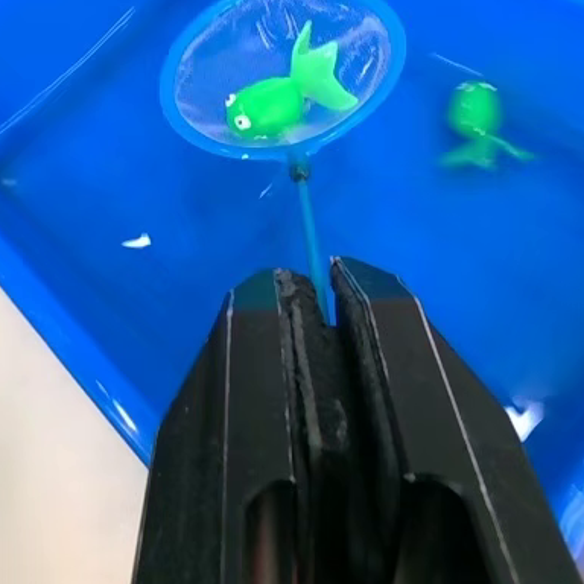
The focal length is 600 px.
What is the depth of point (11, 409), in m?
0.241
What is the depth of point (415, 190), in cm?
22.2
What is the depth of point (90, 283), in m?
0.244
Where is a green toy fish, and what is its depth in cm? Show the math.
Position in the image: (473, 111)
Endpoints: (486, 167), (492, 85)
Apparent size = sqrt((492 - 486)^2 + (167 - 85)^2) = 82 px
Real size: about 3.1 cm
Depth = focal length * real size / apparent size = 600 * 3.1 / 82 = 22.7 cm
